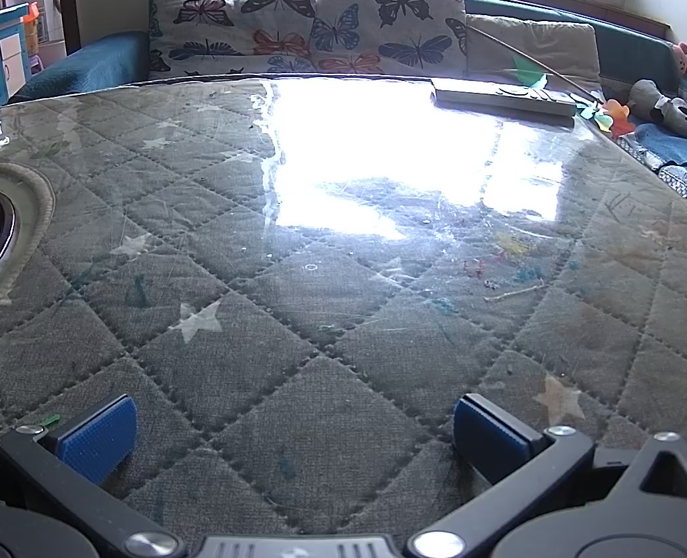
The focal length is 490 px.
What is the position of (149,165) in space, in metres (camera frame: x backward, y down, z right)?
(-0.306, -0.077, -0.129)

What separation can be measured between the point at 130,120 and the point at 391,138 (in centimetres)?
22.5

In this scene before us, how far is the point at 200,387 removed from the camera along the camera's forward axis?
16.2 cm

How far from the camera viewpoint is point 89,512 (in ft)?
0.193

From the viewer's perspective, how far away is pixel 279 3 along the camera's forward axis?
1.487 m

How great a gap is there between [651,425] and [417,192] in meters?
0.187

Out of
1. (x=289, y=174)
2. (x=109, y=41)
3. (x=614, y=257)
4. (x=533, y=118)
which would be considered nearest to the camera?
(x=614, y=257)

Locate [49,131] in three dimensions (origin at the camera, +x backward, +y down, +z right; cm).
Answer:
(-36.8, -13.5, -26.1)

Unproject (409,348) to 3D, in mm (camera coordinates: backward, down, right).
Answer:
(-184, 26, 25)

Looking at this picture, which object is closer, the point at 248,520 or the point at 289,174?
the point at 248,520

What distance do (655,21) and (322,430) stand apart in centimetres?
276.3

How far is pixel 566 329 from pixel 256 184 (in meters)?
0.191

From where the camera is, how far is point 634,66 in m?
1.722

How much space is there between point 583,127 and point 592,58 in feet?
5.102

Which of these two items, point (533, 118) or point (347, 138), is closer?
point (347, 138)

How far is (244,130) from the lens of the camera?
0.361m

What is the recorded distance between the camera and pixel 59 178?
0.293m

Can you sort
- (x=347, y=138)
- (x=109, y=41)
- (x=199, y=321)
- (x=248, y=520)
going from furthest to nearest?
(x=109, y=41) > (x=347, y=138) > (x=199, y=321) > (x=248, y=520)

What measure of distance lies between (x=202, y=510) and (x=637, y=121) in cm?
205.3

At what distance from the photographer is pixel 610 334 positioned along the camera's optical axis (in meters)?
0.195

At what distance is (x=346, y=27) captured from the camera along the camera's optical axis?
154.4 centimetres

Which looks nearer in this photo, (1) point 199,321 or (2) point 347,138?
(1) point 199,321

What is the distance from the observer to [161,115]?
0.390 metres
